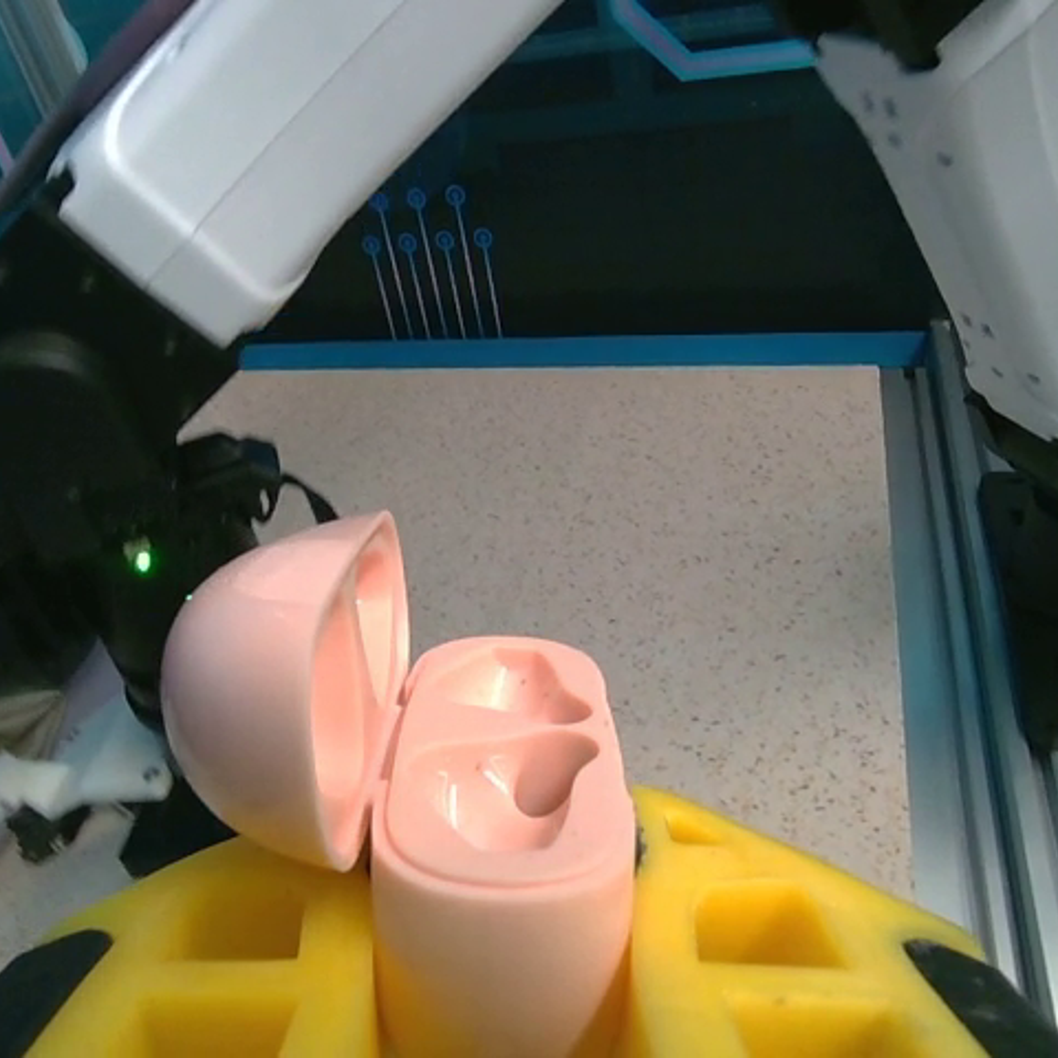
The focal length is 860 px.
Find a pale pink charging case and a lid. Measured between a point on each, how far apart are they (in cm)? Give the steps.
Pale pink charging case: pixel (474, 765), depth ~ 7.1 cm
Lid: pixel (287, 649), depth ~ 5.9 cm
Offset across the image ~ 1.7 cm
Depth offset = 7.1 - 5.9 = 1.2 cm
Straight-line distance = sqrt(offset across the image**2 + depth offset**2) = sqrt(1.7**2 + 1.2**2) = 2.1 cm
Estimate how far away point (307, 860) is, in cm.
6.3
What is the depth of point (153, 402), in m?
0.210
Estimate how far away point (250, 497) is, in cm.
25.5
